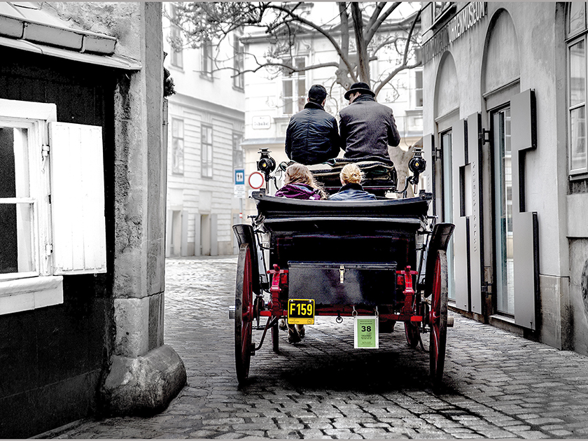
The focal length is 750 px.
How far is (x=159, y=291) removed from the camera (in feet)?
20.6

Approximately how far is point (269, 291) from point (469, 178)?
595 centimetres

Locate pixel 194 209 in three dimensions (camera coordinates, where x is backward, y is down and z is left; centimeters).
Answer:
(-3469, -50, 460)

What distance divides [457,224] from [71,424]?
7.85 metres

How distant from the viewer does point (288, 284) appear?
6.25 m

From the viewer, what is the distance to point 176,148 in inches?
1324

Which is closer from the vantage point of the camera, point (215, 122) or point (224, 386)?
point (224, 386)

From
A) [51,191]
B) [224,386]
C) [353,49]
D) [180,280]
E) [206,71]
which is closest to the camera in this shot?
[51,191]

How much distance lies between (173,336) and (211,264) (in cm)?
1712

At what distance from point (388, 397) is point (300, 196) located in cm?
197

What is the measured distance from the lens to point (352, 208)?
6347mm

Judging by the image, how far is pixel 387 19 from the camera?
30.5 meters

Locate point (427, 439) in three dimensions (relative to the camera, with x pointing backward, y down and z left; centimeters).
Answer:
(-494, 145, -88)

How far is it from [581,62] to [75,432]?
6.35 m

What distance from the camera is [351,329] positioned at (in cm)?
1051

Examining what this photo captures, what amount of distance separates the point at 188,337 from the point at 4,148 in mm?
5257

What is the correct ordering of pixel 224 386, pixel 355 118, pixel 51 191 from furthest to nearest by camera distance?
pixel 355 118, pixel 224 386, pixel 51 191

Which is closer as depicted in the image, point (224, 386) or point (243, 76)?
point (224, 386)

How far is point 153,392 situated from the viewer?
220 inches

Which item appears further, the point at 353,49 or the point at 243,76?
the point at 243,76

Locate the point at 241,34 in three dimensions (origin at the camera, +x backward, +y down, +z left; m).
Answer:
(-32.85, -8.17, 2.29)

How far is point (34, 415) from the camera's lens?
4940 mm

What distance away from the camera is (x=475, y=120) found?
1090 cm
